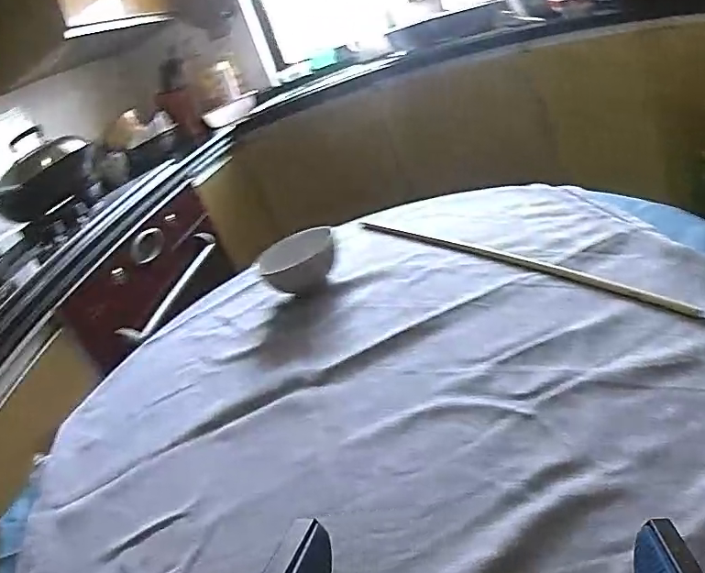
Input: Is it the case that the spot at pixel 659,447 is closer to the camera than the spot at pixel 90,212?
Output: yes
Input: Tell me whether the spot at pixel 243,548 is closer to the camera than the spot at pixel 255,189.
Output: yes
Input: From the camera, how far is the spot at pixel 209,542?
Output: 40.1 centimeters
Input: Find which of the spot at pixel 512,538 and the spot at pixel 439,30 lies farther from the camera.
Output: the spot at pixel 439,30
